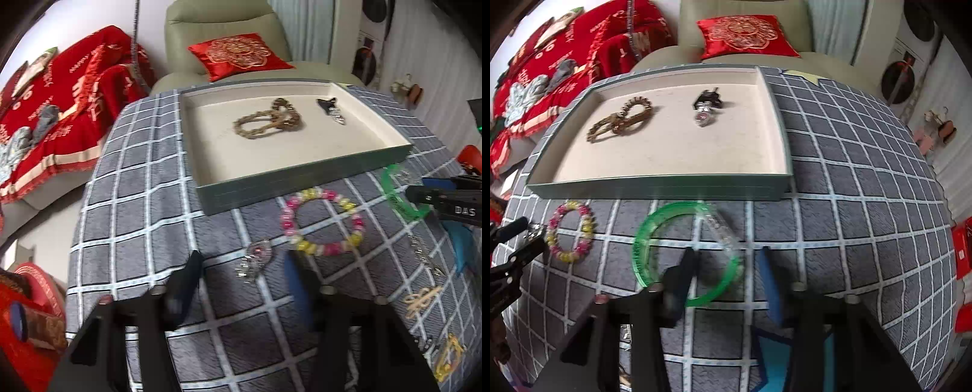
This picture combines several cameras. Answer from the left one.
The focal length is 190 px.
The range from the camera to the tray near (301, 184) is 151mm.
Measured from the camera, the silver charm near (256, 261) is 125mm away.
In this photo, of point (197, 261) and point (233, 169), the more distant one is point (233, 169).
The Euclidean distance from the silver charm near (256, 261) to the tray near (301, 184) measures 74mm.
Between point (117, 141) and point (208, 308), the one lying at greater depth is point (117, 141).
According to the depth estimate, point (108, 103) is 515mm from the camera.
